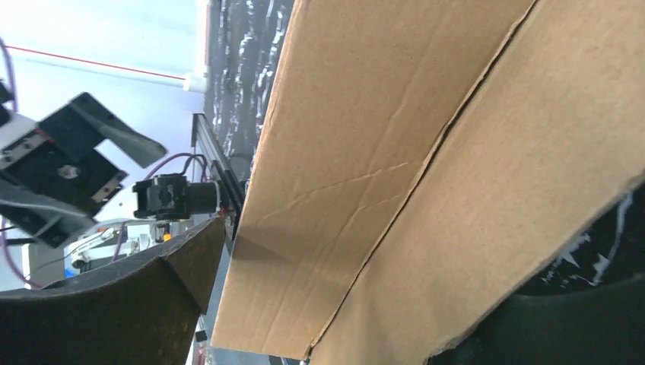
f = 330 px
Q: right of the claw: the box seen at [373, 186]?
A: yep
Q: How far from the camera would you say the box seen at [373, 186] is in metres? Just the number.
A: 0.116
